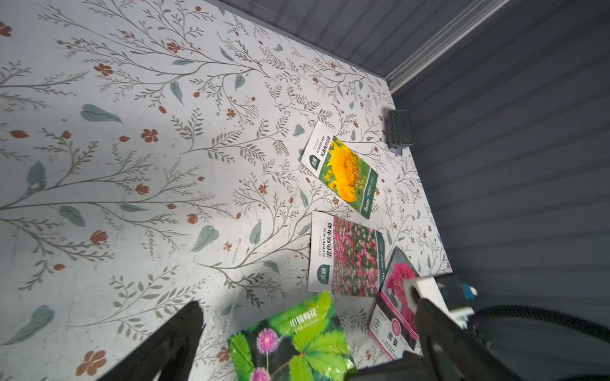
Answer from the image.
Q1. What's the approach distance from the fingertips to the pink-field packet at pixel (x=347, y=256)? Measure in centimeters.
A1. 20.8 cm

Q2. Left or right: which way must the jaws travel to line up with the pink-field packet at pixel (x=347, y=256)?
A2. Right

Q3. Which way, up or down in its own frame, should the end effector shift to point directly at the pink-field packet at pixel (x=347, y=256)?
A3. Down

